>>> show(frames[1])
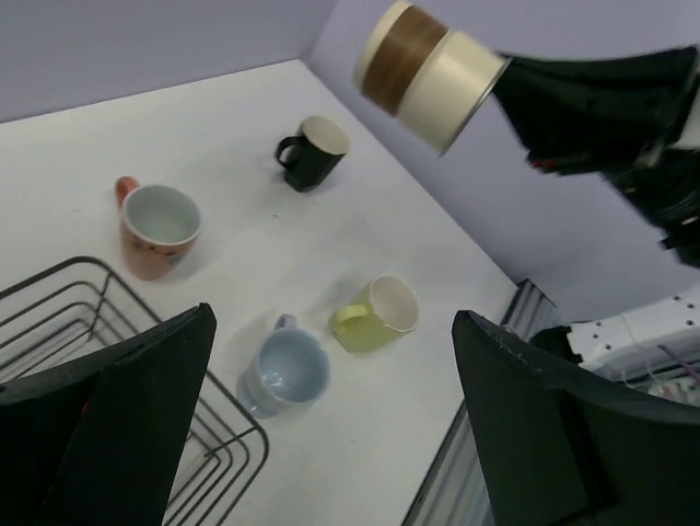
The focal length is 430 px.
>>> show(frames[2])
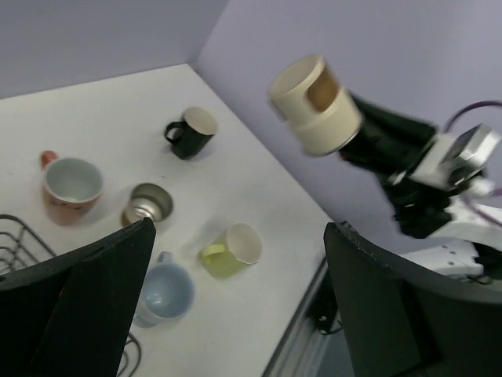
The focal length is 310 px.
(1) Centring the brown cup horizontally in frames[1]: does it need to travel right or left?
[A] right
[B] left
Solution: A
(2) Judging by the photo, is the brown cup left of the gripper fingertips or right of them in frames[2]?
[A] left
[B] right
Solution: A
